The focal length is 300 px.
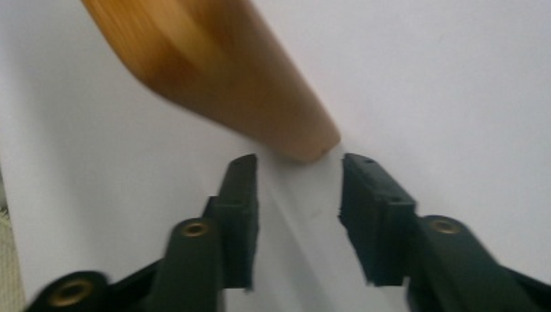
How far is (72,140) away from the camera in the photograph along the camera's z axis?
0.501 feet

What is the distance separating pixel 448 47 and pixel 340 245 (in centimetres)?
14.3

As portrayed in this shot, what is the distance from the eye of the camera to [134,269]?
13.3 cm

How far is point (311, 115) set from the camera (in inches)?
3.96

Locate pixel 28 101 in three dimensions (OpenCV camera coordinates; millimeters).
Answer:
(-132, -29, 159)

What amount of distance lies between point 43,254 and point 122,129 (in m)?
0.067

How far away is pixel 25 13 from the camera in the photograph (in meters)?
0.179

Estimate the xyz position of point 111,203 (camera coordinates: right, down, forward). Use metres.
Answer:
(-0.079, 0.023, 0.143)

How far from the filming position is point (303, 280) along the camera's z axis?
0.136 m

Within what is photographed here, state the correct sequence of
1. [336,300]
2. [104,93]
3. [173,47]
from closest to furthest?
[173,47]
[336,300]
[104,93]

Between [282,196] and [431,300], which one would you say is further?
[282,196]

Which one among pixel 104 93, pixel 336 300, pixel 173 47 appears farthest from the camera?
pixel 104 93

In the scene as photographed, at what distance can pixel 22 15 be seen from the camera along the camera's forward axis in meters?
0.178

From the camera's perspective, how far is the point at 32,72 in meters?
0.165

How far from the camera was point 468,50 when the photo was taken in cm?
18.9

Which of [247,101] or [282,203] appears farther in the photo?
[282,203]

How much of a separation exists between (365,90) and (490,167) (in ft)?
0.259

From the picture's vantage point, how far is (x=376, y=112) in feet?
0.556

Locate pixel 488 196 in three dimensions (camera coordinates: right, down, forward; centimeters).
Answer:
(11.0, 2.1, 15.5)

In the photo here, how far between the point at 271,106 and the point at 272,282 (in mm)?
91

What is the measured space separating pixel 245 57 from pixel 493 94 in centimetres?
18.0

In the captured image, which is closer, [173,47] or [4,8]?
[173,47]

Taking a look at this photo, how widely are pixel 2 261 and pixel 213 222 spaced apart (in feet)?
0.500
